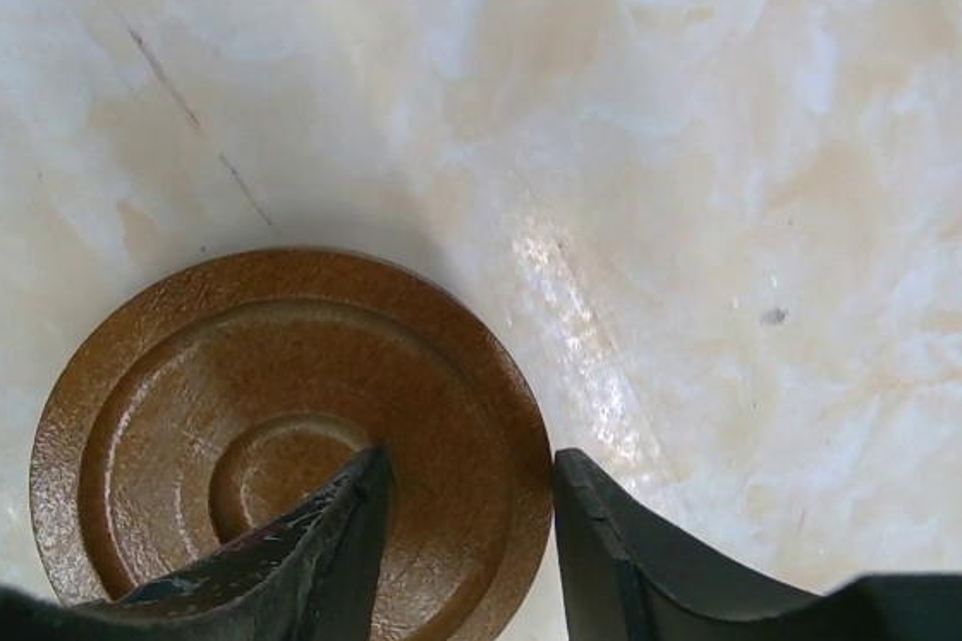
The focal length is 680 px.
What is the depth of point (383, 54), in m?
0.139
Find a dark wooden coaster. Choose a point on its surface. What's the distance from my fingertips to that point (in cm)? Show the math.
Where the fingertips would meet: pixel (470, 459), depth ≈ 14.9 cm
Dark wooden coaster: pixel (237, 380), depth ≈ 13.9 cm
Ahead = object depth − fingertip depth = 13.9 − 14.9 = -1.0 cm
Right of the fingertips ≈ -4.8 cm
Down from the fingertips ≈ -1.8 cm
Distance = √(ahead² + right² + down²) = √((-1.0)² + (-4.8)² + (-1.8)²) = 5.2 cm
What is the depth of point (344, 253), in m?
0.134
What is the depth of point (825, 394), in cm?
17.0
